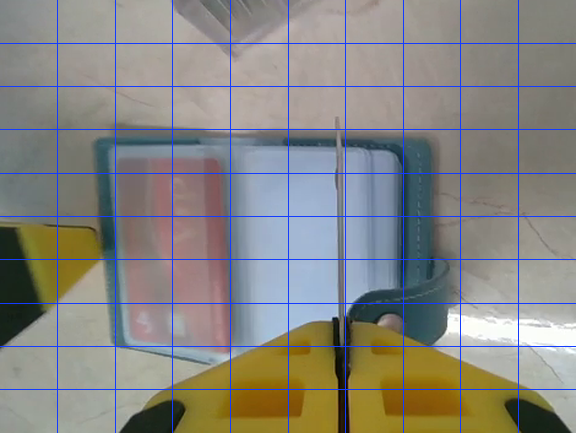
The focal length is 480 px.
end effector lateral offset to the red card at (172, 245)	Left 7.7 centimeters.
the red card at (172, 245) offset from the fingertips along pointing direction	11.3 centimeters.
